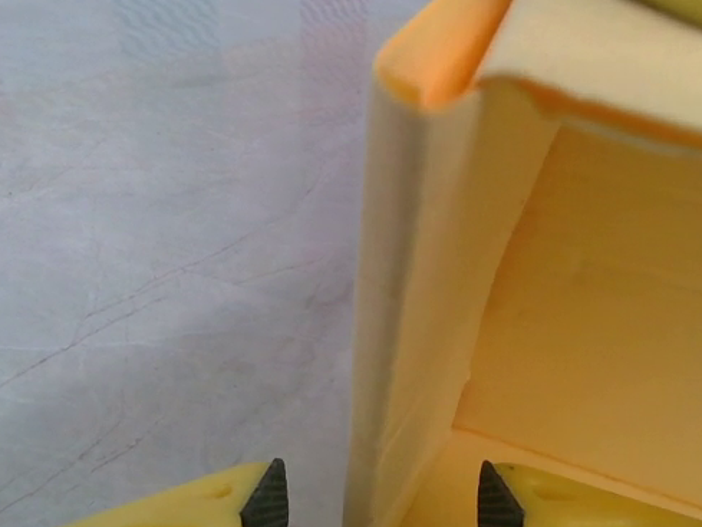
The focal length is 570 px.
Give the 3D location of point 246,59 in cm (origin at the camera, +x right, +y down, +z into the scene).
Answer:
(-5.5, -10.7, 30.2)

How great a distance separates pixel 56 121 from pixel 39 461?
0.165m

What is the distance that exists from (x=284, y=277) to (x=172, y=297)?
0.105ft

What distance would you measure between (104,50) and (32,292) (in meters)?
0.189

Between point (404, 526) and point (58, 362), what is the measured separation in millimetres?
92

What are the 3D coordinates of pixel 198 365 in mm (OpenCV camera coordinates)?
(-38, 25, 142)

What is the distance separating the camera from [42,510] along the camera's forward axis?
0.112m

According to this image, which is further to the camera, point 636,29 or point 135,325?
point 135,325

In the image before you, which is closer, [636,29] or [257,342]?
[636,29]

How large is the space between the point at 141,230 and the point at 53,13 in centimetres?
23.3

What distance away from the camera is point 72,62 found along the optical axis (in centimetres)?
28.7

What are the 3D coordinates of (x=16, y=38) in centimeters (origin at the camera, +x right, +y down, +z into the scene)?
(-17.7, -11.9, 30.8)

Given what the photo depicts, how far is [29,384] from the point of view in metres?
0.135

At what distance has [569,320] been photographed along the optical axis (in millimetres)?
94

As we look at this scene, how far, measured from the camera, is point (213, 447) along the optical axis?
12.4cm

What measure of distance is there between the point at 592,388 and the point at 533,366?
0.011 metres

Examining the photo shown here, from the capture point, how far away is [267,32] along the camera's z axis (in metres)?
0.337

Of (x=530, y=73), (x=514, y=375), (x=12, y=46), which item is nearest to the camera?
(x=530, y=73)

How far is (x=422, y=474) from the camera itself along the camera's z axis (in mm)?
110

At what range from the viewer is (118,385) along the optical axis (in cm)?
13.6

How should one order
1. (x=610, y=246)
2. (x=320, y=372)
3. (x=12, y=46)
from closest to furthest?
(x=610, y=246), (x=320, y=372), (x=12, y=46)

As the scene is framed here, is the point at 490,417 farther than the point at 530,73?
Yes

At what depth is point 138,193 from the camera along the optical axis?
0.655 ft
